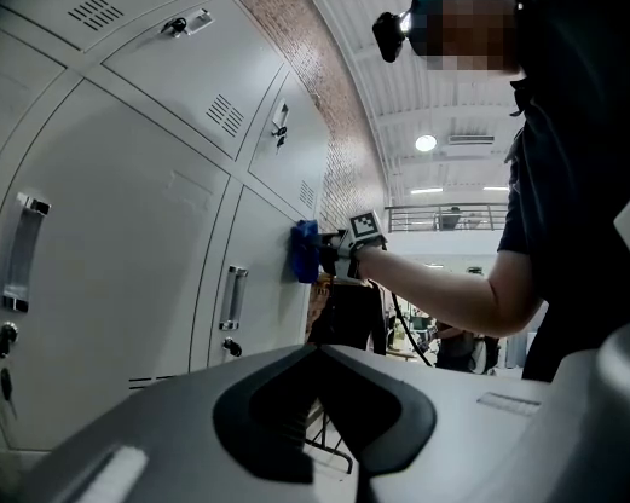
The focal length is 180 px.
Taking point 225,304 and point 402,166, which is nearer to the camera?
point 225,304

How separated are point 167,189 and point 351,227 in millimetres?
337

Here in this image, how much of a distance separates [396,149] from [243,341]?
5412 mm

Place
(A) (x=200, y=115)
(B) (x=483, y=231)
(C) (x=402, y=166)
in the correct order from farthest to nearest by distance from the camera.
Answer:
(C) (x=402, y=166) → (B) (x=483, y=231) → (A) (x=200, y=115)

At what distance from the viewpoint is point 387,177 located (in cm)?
499.6

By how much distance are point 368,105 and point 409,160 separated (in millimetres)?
1901

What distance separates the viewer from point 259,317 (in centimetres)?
33.7

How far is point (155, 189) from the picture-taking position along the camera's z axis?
0.592ft

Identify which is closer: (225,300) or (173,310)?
(173,310)

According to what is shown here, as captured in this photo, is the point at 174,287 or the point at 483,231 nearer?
the point at 174,287

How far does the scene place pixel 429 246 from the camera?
4098 millimetres

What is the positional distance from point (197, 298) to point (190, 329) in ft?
0.152

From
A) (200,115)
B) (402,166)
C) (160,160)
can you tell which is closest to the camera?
(160,160)

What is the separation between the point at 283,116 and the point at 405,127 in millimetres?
4881

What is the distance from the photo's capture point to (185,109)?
199 millimetres

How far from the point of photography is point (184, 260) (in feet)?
0.713

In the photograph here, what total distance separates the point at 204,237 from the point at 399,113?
5103 mm

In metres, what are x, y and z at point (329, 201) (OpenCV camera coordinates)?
(0.141, -0.492, 1.748)

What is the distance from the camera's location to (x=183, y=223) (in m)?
0.217

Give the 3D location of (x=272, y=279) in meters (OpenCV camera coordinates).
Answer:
(-0.090, 0.060, 0.377)

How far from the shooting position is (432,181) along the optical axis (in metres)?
4.713

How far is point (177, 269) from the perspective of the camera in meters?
0.208

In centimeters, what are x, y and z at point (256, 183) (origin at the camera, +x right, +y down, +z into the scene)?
(-11.4, -13.5, 34.1)
